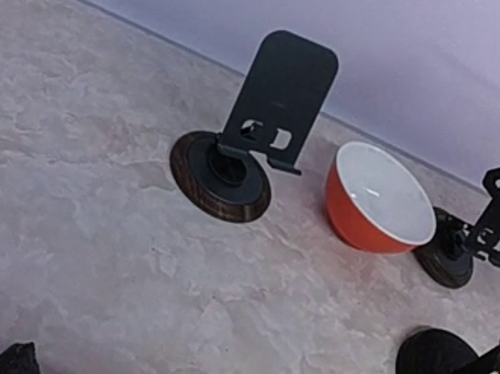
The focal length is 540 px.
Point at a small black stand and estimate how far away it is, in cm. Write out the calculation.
Pixel: (217, 171)
Opposite edges: (197, 205), (329, 50)
Span in pixels = sqrt((329 - 197)**2 + (205 - 50)**2) = 204 px
Physical span ~ 15.3 cm
Distance from the camera = focal length * physical span / span in pixels = 540 * 15.3 / 204 = 40.5 cm
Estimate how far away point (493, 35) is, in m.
0.610
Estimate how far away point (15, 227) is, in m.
0.301
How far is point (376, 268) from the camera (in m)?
0.458
